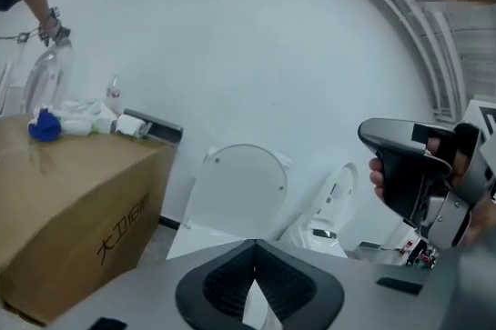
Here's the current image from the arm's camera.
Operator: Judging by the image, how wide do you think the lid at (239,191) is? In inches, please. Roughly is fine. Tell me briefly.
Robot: roughly 14 in
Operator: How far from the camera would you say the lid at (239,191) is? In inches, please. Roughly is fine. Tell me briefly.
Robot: About 20 in from the camera.
